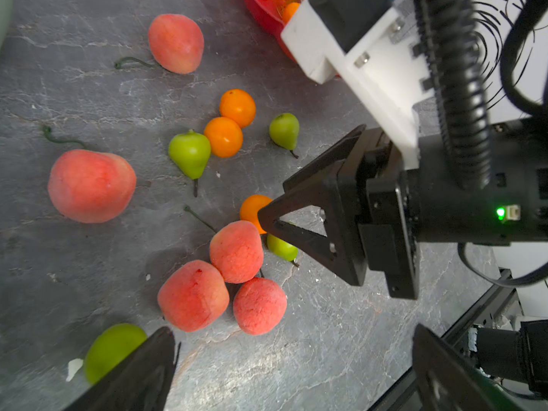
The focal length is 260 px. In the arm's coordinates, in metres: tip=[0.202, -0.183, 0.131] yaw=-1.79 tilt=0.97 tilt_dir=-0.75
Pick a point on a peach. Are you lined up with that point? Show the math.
Peach: pixel (92, 181)
Going straight down, the gripper lands at: (206, 317)
Error right in the picture ≈ -0.072 m
Error up in the picture ≈ 0.069 m
Picture right, in the arm's axes = (cos(yaw), sin(yaw)) = (cos(-1.79), sin(-1.79)) = (-0.217, -0.976)
Picture up, in the arm's axes = (-sin(yaw), cos(yaw)) = (0.976, -0.217)
Move = error right × picture right + error up × picture up = -0.072 × (-0.217, -0.976) + 0.069 × (0.976, -0.217) = (0.083, 0.055) m
Target = tip + move = (0.202, -0.183) + (0.083, 0.055) = (0.285, -0.128) m
Distance to move = √(0.083² + 0.055²) = 0.100 m
Lined up (within 0.02 m)? 0.100 ≥ 0.02, so no
